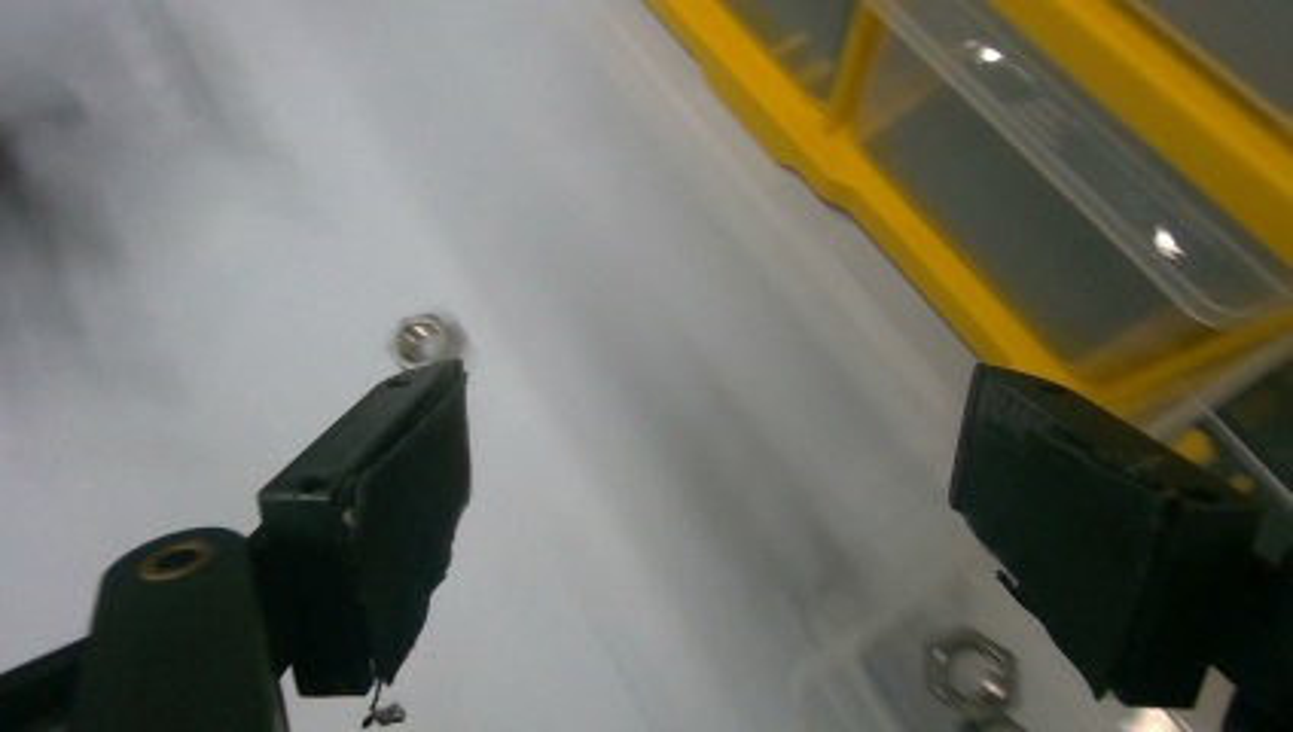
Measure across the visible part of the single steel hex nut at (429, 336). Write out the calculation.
Real span ~ 2.1 cm
Edges: (395, 348), (453, 329)
Span in pixels = sqrt((453 - 395)**2 + (348 - 329)**2) = 61 px
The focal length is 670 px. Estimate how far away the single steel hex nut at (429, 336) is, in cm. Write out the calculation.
Depth = focal length * real span / span in pixels = 670 * 2.1 / 61 = 23.1 cm
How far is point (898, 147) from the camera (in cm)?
21.3
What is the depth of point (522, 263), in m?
0.26
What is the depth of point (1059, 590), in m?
0.07
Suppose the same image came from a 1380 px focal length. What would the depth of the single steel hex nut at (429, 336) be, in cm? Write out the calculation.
Depth = focal length * real span / span in pixels = 1380 * 2.1 / 61 = 47.5 cm
